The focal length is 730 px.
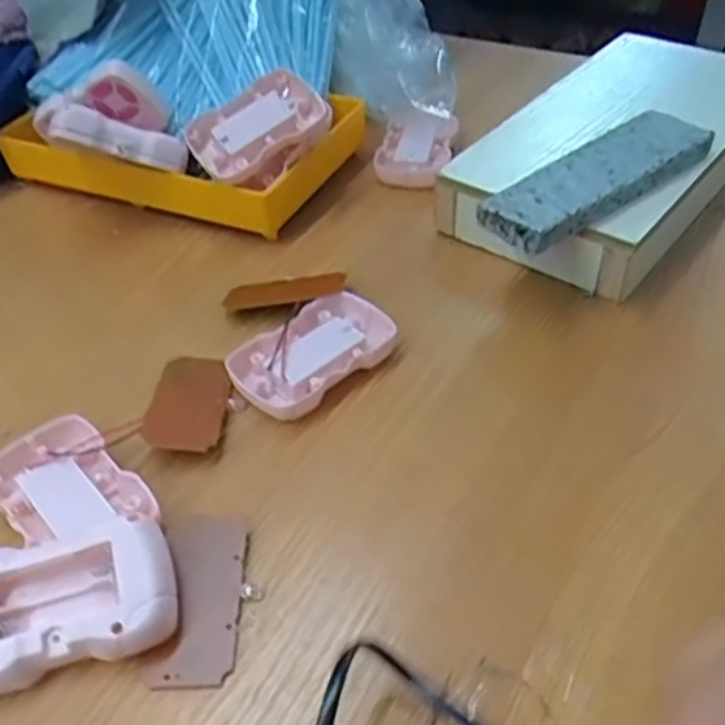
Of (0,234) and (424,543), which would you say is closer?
(424,543)

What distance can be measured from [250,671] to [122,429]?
138 millimetres

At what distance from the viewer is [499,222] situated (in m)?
0.399

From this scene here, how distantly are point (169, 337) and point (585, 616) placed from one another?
0.270 meters

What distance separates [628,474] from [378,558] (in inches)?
5.00

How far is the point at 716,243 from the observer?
17.80 inches

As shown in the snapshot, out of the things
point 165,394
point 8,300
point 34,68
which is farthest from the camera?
point 34,68

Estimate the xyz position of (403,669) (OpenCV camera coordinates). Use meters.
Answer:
(0.015, 0.112, 0.266)

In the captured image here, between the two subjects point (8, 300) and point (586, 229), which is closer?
point (586, 229)

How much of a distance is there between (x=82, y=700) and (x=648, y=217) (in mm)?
375

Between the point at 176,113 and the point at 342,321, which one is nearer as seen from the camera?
the point at 342,321

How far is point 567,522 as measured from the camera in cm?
33.2

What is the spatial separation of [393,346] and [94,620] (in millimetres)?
204

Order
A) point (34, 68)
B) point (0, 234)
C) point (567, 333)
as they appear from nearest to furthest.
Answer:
point (567, 333) < point (0, 234) < point (34, 68)

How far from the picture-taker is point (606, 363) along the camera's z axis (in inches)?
15.89

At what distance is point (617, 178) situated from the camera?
412mm

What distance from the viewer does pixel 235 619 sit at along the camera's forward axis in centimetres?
29.7

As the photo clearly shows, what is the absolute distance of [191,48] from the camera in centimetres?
54.0

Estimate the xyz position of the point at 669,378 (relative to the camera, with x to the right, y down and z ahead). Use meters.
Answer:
(0.162, 0.009, 0.384)

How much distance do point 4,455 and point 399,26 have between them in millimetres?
458

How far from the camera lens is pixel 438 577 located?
31.1cm

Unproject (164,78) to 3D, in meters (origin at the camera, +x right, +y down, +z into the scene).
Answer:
(-0.145, -0.208, 0.535)

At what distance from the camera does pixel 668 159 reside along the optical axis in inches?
16.70
